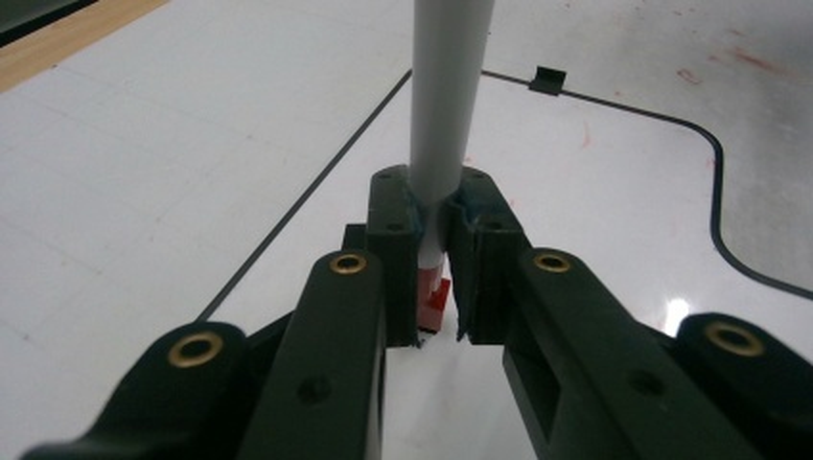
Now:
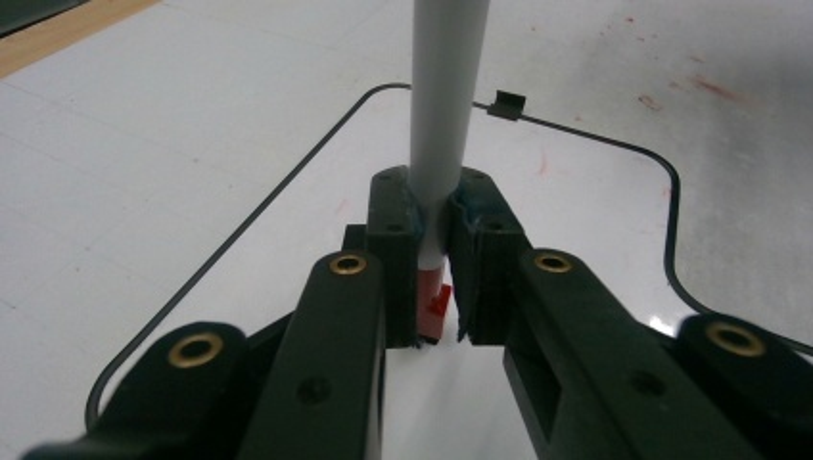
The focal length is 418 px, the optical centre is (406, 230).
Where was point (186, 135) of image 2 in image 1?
[238, 113]
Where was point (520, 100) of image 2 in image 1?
[560, 75]
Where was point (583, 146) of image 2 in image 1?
[625, 120]
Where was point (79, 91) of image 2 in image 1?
[131, 73]
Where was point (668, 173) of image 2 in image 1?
[711, 144]
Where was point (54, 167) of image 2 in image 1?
[117, 145]
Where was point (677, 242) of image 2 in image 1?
[722, 211]
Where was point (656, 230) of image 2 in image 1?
[701, 200]
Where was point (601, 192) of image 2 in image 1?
[645, 164]
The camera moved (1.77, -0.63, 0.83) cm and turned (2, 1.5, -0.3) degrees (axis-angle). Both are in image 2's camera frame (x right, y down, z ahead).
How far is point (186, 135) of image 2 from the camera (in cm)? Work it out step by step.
Match in image 1: (238, 113)
Lens distortion: small
With the camera's turn undone = (238, 113) rotated by (-2, -1.5, 0.3) degrees = (227, 127)
Disparity in x = 227 - 186 = 41 px
Pixels from centre = 227 - 406 = -179 px
Depth = (focal length * move right - pixels from centre * move ahead) / disparity = (418 * 1.77 - (-179) * 0.83) / 41 = (739.86 - (-148.57)) / 41 = 888.43 / 41 = 21.7 cm
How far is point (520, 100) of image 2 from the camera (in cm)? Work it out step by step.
Match in image 1: (560, 75)
Lens distortion: small
With the camera's turn undone = (560, 75) rotated by (-2, -1.5, 0.3) degrees = (547, 93)
Disparity in x = 547 - 520 = 27 px
Pixels from centre = 547 - 406 = 141 px
Depth = (focal length * move right - pixels from centre * move ahead) / disparity = (418 * 1.77 - 141 * 0.83) / 27 = (739.86 - 117.03) / 27 = 622.83 / 27 = 23.1 cm
